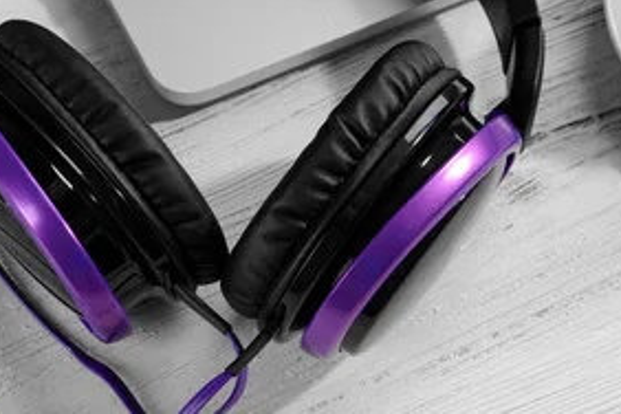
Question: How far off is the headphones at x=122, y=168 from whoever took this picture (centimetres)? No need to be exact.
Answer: Roughly 61 centimetres

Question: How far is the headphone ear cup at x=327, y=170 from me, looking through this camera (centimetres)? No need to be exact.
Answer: Roughly 60 centimetres

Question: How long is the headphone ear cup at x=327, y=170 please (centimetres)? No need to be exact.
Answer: Roughly 9 centimetres

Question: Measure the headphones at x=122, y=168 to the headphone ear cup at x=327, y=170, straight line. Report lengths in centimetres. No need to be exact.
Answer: Roughly 5 centimetres

